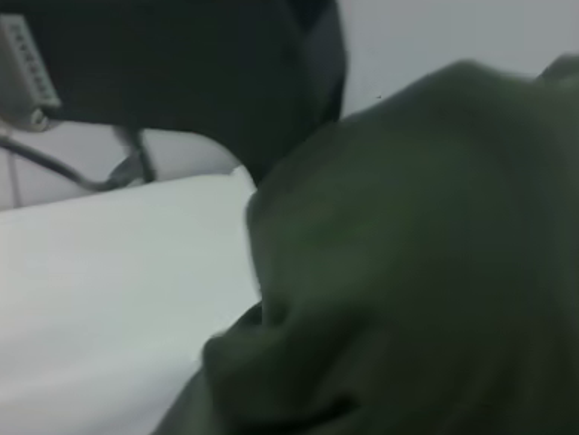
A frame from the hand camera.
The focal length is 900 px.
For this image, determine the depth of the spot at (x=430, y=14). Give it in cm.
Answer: That's 107.7 centimeters.
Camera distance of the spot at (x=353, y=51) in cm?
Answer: 102.9 centimeters or so.
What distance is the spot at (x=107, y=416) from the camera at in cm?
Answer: The spot at (x=107, y=416) sits about 45.0 centimeters away.
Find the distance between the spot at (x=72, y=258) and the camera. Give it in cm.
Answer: Approximately 69.9 centimeters.
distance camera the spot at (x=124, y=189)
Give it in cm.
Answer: Approximately 89.8 centimeters.
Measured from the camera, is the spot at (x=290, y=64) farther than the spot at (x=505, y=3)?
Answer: No.
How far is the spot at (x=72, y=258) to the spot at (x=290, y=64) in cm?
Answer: They're about 43.3 centimeters apart.
